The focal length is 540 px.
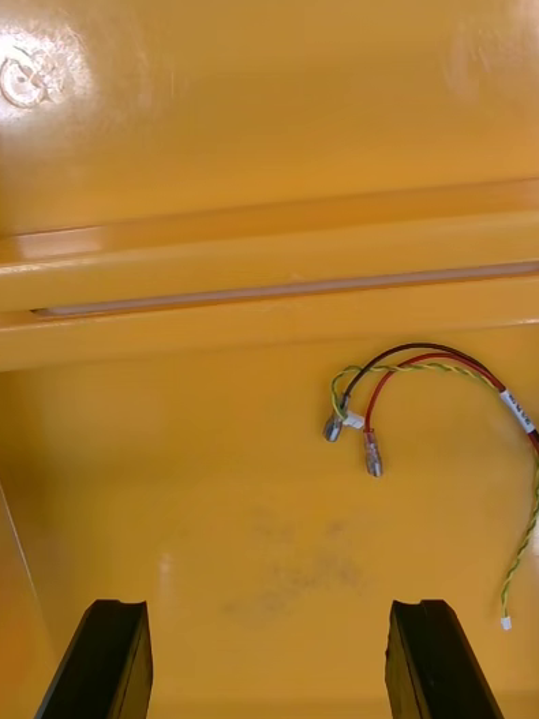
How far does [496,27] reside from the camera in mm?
189

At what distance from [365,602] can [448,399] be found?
0.12m

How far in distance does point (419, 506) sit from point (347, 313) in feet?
0.44

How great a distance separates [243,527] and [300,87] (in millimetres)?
196

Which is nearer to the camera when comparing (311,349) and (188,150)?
(188,150)

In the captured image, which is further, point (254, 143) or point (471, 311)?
point (254, 143)

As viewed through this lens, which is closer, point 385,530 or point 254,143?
point 254,143

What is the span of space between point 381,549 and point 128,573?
0.425 feet

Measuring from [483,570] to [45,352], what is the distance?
0.23 meters

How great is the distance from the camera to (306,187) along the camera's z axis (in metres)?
0.21

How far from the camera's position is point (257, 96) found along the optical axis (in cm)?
20.1

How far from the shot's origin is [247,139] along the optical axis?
0.21 metres

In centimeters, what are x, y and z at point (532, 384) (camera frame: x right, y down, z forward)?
(11.4, 1.1, 23.2)

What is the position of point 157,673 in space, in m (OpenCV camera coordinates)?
(-0.063, 0.176, 0.301)

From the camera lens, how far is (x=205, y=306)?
0.16 metres

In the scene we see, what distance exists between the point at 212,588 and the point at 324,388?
125 mm

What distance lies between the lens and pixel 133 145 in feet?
0.69

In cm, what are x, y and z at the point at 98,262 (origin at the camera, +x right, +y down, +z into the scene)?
(-5.1, -2.9, 16.2)

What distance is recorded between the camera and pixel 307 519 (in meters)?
0.26

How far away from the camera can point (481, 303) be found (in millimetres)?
158

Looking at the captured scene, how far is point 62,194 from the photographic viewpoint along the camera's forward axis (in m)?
0.22

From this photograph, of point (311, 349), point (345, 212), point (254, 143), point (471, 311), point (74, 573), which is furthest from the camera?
point (74, 573)

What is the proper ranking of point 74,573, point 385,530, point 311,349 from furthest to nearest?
1. point 74,573
2. point 385,530
3. point 311,349
